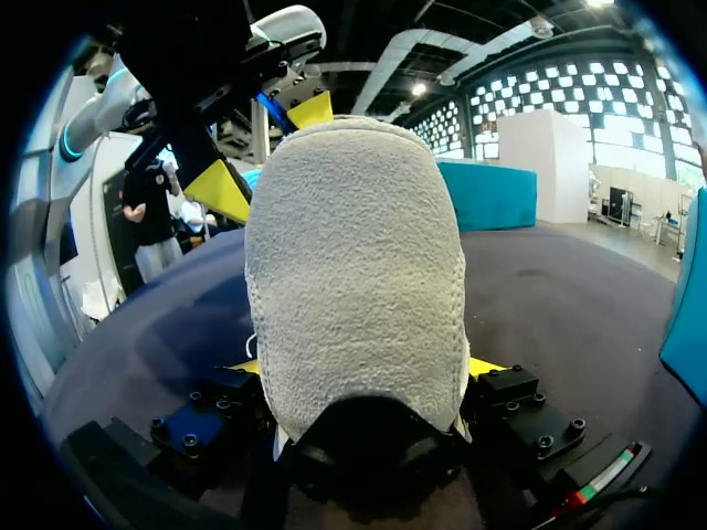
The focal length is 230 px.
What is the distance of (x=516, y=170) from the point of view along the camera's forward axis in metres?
0.407

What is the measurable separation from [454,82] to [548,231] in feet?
21.449

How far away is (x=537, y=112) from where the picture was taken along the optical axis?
2994 millimetres

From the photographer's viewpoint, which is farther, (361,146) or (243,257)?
(243,257)

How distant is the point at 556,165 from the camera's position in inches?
123.16

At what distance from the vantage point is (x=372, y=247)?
0.182ft

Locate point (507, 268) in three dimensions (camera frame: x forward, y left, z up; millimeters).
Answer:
(257, -175, 3)

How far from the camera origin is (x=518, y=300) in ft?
0.617

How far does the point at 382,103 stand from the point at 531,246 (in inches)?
280.31

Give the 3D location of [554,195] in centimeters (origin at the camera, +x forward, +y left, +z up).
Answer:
(341.3, -374.5, 152.4)

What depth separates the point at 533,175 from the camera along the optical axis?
0.424 metres

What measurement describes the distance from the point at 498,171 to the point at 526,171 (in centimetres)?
10.2

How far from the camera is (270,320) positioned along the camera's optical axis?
0.059 m

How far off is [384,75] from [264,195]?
643.0 cm

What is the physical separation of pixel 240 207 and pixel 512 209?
532 mm

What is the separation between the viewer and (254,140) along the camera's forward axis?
4.810 meters

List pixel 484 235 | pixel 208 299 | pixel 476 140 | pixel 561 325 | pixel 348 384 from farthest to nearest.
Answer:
1. pixel 476 140
2. pixel 484 235
3. pixel 208 299
4. pixel 561 325
5. pixel 348 384

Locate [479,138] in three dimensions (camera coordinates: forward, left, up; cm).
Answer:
(487.2, -291.5, 348.3)

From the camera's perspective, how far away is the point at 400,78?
14.867 feet

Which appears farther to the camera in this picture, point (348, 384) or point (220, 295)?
point (220, 295)

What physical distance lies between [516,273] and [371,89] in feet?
21.719

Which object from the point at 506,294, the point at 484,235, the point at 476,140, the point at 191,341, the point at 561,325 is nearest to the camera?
the point at 561,325

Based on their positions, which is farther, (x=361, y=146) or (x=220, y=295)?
(x=220, y=295)
